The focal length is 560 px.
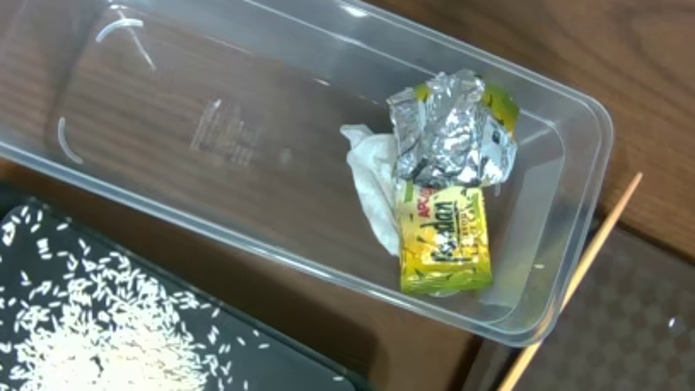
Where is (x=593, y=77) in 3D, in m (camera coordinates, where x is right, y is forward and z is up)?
(0.172, 0.395, 0.082)

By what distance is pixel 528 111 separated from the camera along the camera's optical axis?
12.10 inches

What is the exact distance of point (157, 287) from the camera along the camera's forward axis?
339 mm

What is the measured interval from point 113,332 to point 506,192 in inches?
10.43

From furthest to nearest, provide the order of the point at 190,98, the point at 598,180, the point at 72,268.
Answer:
the point at 190,98
the point at 72,268
the point at 598,180

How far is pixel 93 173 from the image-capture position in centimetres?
34.9

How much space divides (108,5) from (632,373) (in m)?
0.417

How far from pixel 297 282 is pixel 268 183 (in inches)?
2.60

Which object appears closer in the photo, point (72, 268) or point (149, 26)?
point (72, 268)

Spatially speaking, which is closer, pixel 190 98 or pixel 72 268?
pixel 72 268

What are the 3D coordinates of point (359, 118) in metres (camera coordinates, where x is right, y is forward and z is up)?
(0.008, 0.369, 0.050)

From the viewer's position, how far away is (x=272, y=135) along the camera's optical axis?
1.190 ft

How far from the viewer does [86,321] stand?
331 millimetres

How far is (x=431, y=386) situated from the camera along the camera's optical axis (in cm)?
34.9

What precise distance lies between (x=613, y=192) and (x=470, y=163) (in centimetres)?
16.6

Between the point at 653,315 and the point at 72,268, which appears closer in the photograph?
the point at 72,268

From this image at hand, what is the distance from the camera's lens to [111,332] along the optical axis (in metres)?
0.332

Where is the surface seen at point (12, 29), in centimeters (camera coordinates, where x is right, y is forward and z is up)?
(-17.5, 29.4, 8.6)

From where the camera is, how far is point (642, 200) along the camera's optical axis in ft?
1.259

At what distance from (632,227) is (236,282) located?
10.61 inches

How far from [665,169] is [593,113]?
147 millimetres

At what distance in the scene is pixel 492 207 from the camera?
1.208 feet

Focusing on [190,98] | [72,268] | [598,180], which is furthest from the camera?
[190,98]
